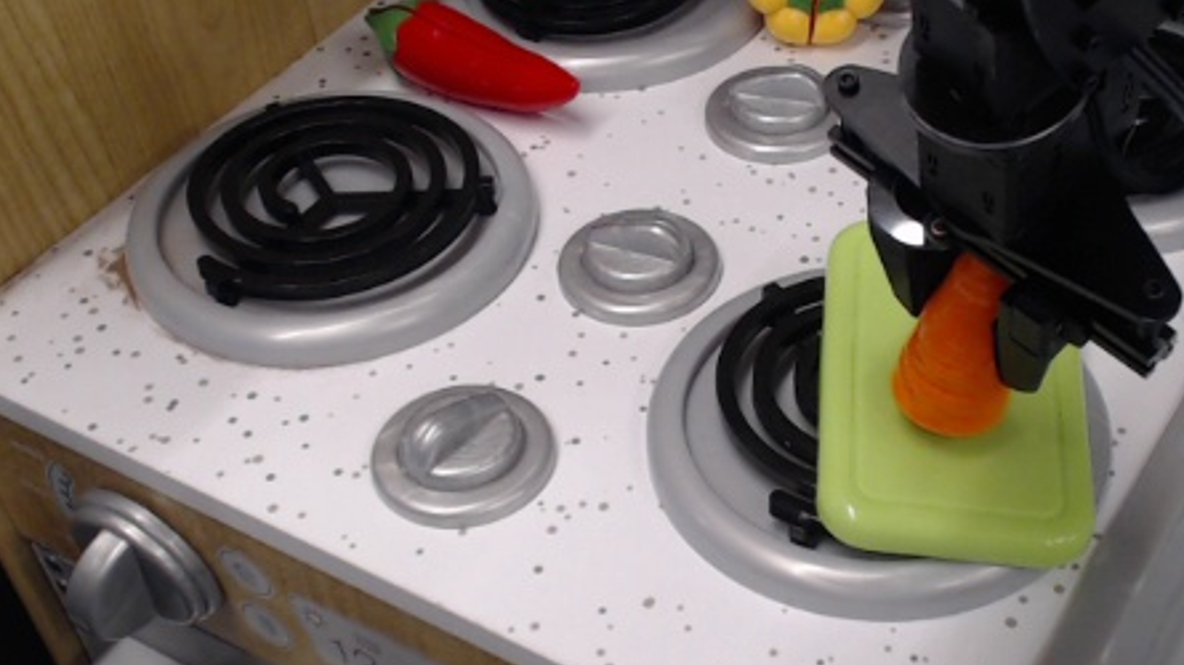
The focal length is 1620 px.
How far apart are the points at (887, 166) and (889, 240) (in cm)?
1.9
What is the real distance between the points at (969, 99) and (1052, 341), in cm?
7.4
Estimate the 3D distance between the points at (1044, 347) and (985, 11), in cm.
10.5
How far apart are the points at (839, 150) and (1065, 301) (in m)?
0.07
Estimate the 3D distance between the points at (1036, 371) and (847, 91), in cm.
8.2
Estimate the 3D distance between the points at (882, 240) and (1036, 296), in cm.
4.8
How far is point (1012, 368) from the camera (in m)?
0.40
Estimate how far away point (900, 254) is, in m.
0.40
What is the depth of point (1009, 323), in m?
0.38
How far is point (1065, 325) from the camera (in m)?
0.38
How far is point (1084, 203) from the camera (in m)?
0.37
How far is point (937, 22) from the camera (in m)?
0.32
